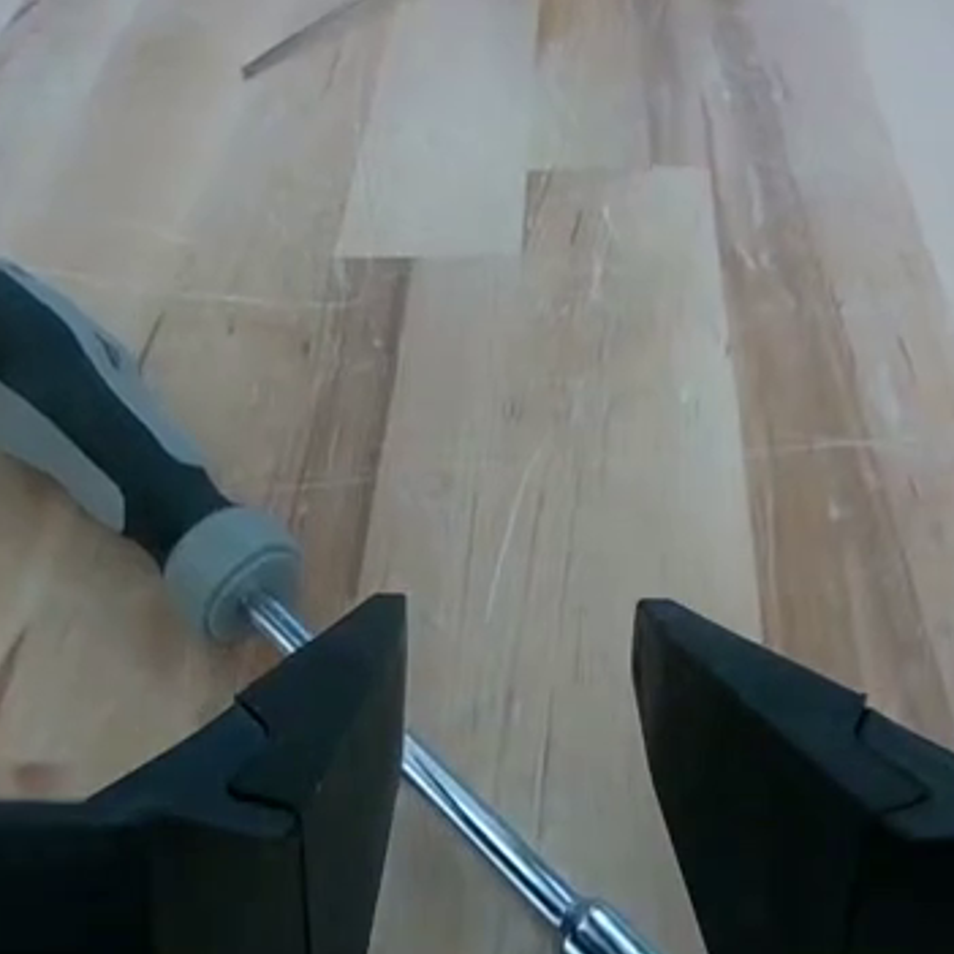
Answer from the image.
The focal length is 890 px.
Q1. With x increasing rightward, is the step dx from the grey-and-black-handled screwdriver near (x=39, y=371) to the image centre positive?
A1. Yes

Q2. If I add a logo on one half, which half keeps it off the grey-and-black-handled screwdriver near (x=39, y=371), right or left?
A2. Right

